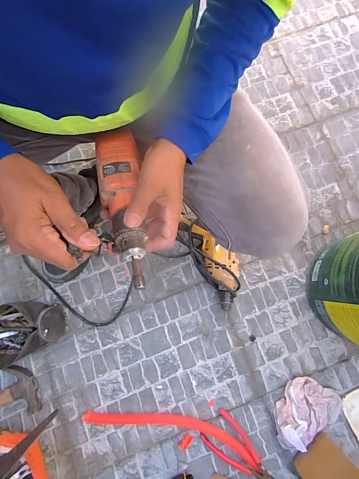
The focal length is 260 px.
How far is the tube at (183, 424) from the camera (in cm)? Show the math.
Edge pixels: (85, 412), (261, 467)
Actual span ≈ 41.9 cm
Apparent span = sqrt((261 - 85)^2 + (467 - 412)^2) = 184 px
Depth = focal length * actual span / apparent span = 260 * 41.9 / 184 = 59.2 cm
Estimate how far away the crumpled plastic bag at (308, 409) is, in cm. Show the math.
Edge pixels: (320, 385), (285, 449)
Actual span ≈ 16.9 cm
Apparent span = sqrt((320 - 285)^2 + (449 - 385)^2) = 73 px
Depth = focal length * actual span / apparent span = 260 * 16.9 / 73 = 60.2 cm
